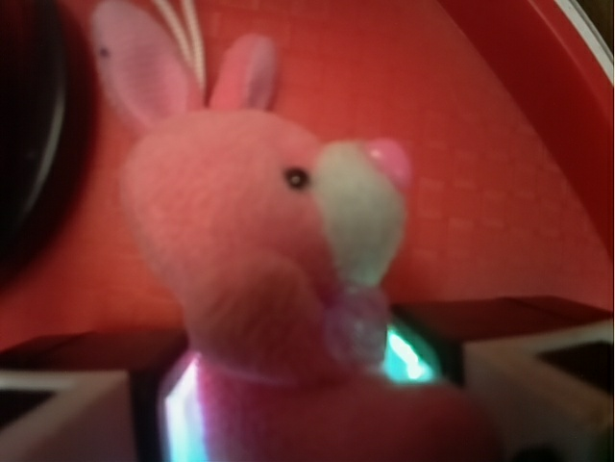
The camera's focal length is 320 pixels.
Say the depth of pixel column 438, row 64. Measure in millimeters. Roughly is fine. 79 mm
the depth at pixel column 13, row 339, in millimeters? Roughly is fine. 70 mm
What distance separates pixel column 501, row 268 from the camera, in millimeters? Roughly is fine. 79 mm
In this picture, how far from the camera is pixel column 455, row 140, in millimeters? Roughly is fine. 79 mm
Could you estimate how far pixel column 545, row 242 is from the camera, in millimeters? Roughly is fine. 80 mm
